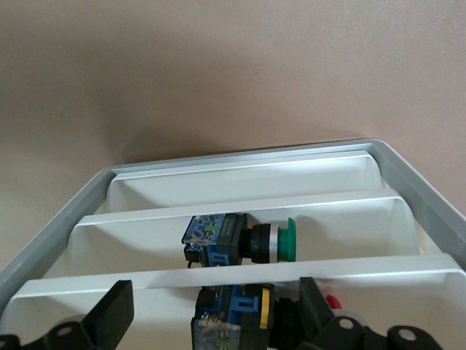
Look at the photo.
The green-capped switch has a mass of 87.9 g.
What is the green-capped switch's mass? The green-capped switch has a mass of 87.9 g.
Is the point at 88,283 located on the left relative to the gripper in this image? Yep.
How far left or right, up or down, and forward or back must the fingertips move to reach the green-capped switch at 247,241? 1.9 centimeters right, 1.4 centimeters up, 3.8 centimeters forward.
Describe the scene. A white, divided tray with a grey rim sits against a plain beige surface. Two push-button switches lie in its compartments, one with a green cap and one with a red part showing near the black gripper fingers. The farthest compartment holds nothing.
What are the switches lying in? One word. Tray
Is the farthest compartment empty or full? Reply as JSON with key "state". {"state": "empty"}
